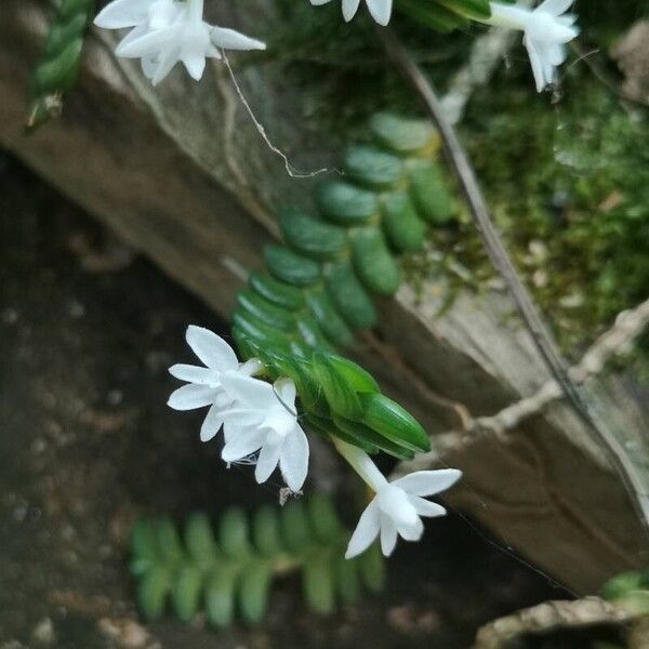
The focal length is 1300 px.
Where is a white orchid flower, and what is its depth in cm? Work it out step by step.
Location: (394, 502)
Edges: (345, 552), (454, 468)
Span in the image = sqrt((454 - 345)^2 + (552 - 468)^2) = 138 px
Actual span ≈ 1.0 cm
Depth = focal length * actual span / span in the image = 1300 * 1.0 / 138 = 9.4 cm
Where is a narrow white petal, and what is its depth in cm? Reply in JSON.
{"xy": [428, 481], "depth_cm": 9.4}
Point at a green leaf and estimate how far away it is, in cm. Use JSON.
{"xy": [371, 438], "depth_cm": 9.7}
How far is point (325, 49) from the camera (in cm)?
14.0
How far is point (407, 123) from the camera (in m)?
0.13
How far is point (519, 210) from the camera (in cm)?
13.5
